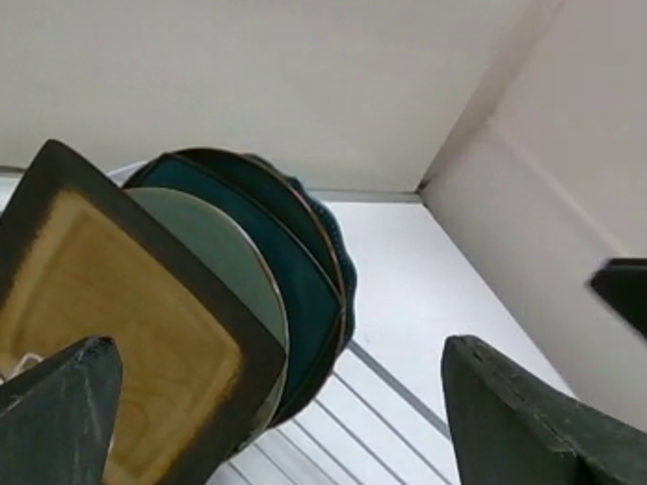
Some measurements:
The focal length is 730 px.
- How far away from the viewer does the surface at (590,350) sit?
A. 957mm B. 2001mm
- A. 957mm
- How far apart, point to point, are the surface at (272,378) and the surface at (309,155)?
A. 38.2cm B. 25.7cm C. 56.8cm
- C. 56.8cm
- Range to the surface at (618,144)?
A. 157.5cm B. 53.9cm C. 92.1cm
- C. 92.1cm
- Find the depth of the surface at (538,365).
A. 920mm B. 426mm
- A. 920mm
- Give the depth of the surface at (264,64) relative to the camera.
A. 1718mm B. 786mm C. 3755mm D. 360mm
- B. 786mm
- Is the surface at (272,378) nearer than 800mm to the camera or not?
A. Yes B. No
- A. Yes
